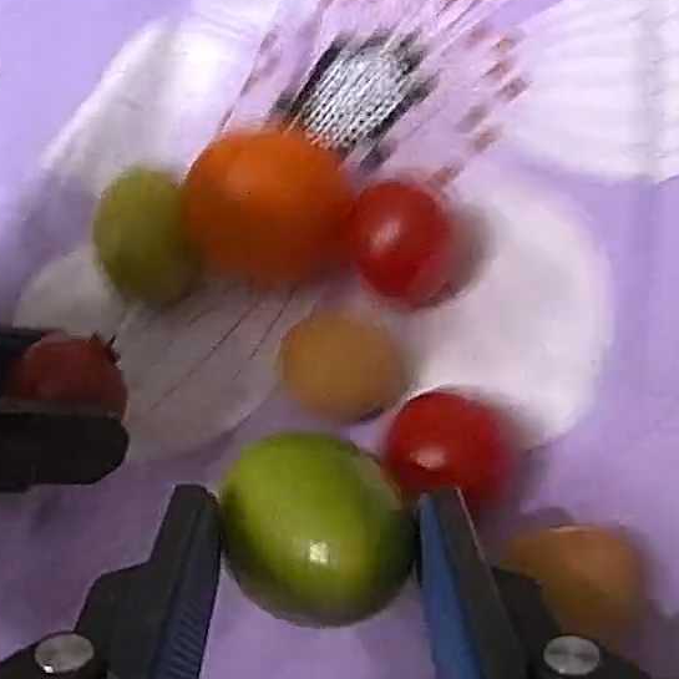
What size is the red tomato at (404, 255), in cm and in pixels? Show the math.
Physical span: about 3.2 cm
Edges: (404, 182), (404, 305)
Span in the image = 305 - 182 = 123 px
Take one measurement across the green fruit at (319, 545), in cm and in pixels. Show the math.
Physical span: about 3.1 cm
Edges: (308, 434), (327, 626)
Span in the image = sqrt((327 - 308)^2 + (626 - 434)^2) = 193 px
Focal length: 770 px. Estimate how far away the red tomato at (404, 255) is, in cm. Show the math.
Distance from the camera = focal length * physical span / span in the image = 770 * 3.2 / 123 = 20.0 cm
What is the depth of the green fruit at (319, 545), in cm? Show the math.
Distance from the camera = focal length * physical span / span in the image = 770 * 3.1 / 193 = 12.4 cm
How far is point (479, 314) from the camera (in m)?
0.198
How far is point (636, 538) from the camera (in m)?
0.145
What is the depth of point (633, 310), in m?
0.178
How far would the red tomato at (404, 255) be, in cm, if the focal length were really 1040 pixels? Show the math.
Distance from the camera = focal length * physical span / span in the image = 1040 * 3.2 / 123 = 27.1 cm
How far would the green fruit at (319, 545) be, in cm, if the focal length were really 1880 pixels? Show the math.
Distance from the camera = focal length * physical span / span in the image = 1880 * 3.1 / 193 = 30.2 cm
